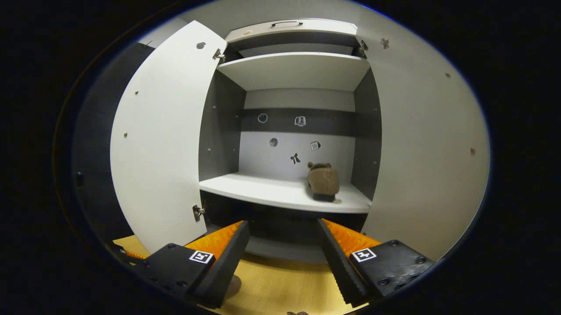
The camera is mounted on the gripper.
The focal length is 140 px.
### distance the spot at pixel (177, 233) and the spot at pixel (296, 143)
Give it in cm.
56.6

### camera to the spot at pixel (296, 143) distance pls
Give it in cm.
56.6

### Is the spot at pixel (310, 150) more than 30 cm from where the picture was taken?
Yes

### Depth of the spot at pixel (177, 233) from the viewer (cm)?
25.1

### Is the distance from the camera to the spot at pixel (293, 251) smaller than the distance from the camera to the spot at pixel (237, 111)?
Yes

